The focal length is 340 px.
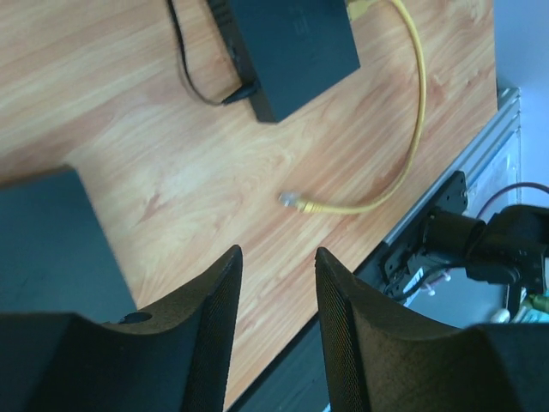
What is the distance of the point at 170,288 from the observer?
0.813 ft

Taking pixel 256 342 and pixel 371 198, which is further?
pixel 371 198

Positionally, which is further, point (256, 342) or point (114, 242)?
point (256, 342)

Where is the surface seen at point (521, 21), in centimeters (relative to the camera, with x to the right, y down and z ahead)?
(35.7, -27.7, 49.1)

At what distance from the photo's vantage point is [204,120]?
0.235 m

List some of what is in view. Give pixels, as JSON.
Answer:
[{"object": "yellow cable", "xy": [422, 94]}, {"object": "thin black cable", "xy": [243, 88]}]

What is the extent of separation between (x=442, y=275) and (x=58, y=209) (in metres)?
0.504

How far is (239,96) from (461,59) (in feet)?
1.131

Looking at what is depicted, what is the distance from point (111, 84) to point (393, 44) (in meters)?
0.274

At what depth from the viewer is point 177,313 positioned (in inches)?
3.01

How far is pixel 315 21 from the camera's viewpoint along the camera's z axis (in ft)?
0.794

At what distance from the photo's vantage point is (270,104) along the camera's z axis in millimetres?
235

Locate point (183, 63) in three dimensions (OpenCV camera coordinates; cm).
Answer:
(-6.3, -9.4, 21.7)

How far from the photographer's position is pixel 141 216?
0.223m

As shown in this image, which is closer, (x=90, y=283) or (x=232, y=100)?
(x=90, y=283)

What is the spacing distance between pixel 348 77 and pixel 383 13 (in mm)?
77

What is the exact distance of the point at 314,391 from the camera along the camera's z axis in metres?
0.382

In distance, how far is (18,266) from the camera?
16.6 cm
